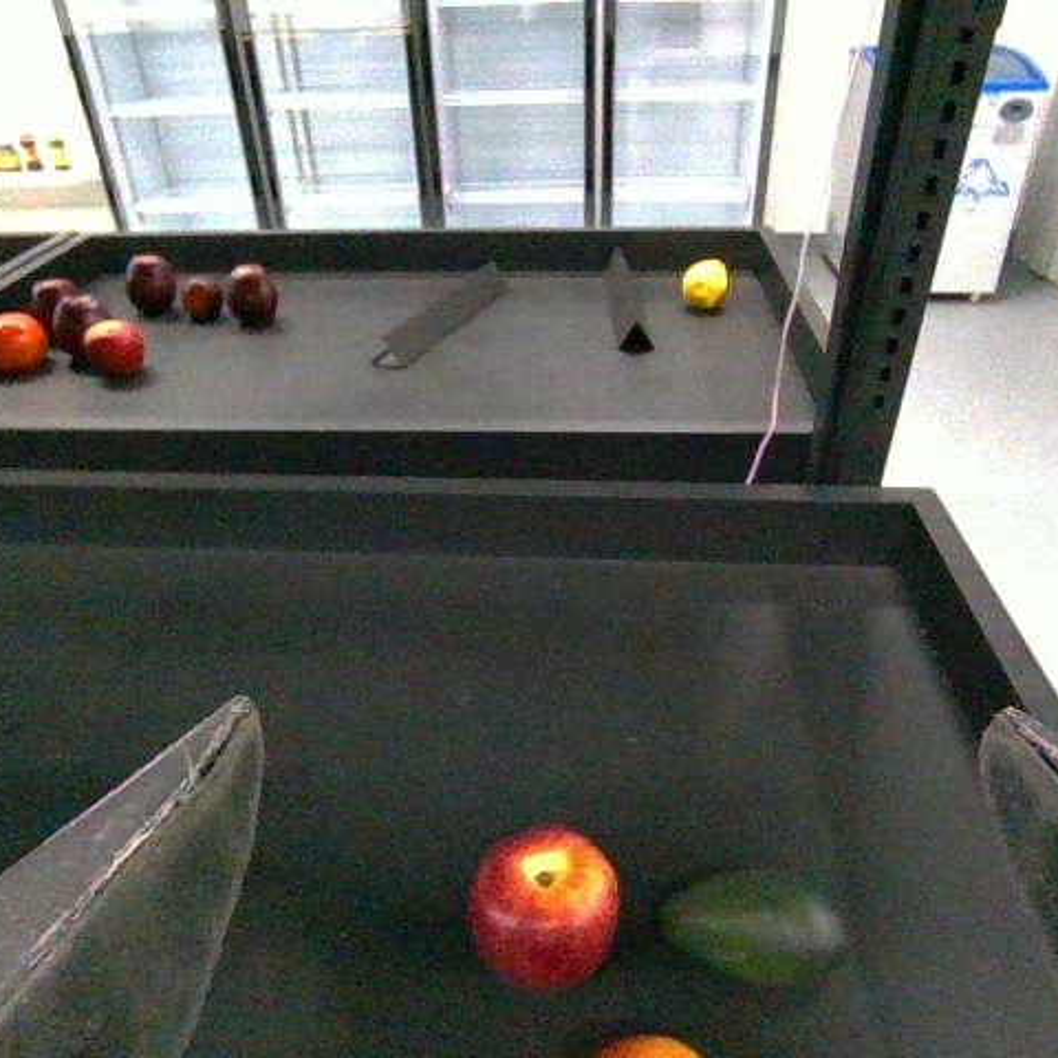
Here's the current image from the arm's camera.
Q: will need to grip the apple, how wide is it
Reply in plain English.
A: 8.2 centimeters or so.
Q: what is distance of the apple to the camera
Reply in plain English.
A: The apple sits about 44.8 centimeters away.
